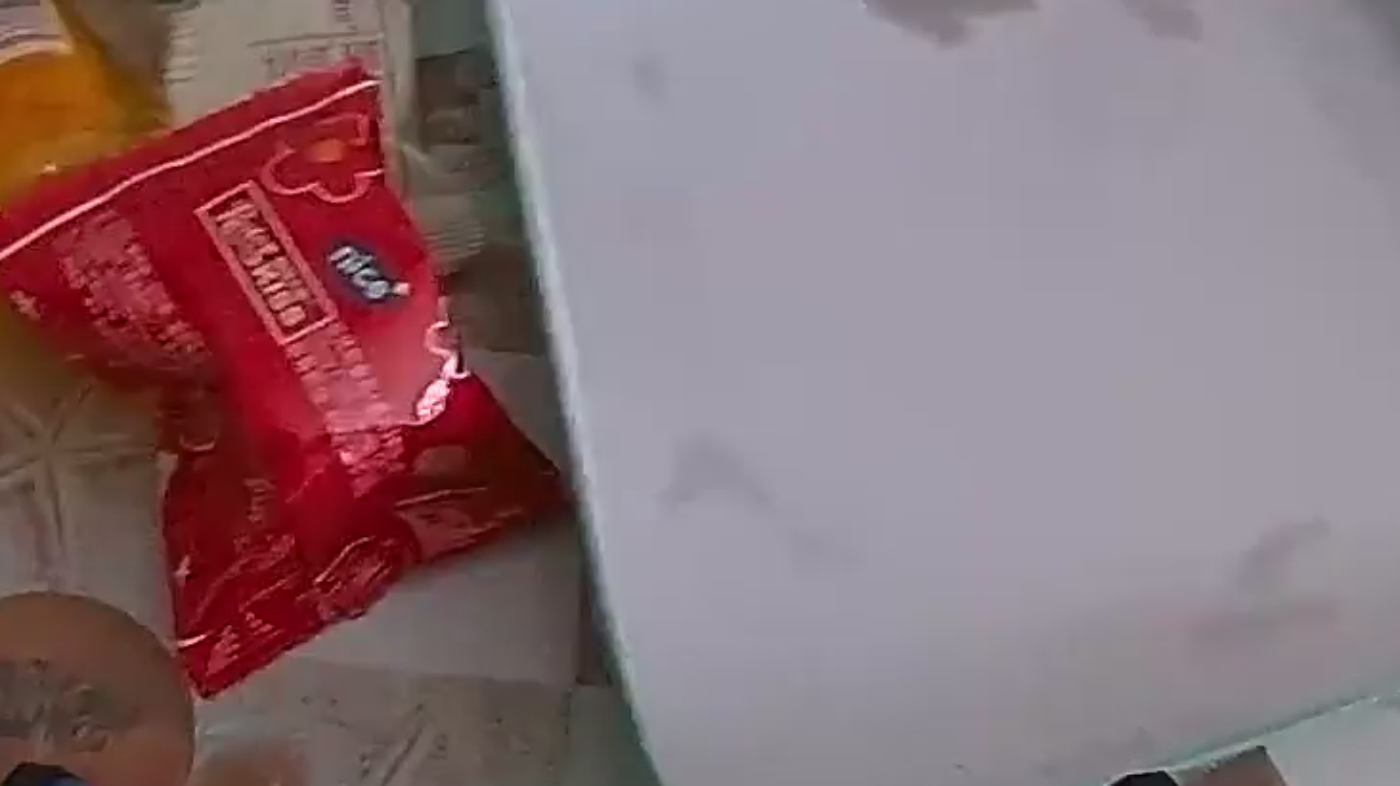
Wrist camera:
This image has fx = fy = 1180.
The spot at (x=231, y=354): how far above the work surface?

Its height is 4.1cm.

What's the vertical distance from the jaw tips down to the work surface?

I'd estimate 5.4cm.

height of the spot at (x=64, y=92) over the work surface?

Its height is 3.8cm.

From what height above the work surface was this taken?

The camera is at 18.5cm.

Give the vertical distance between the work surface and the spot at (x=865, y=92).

It's 0.0cm up.

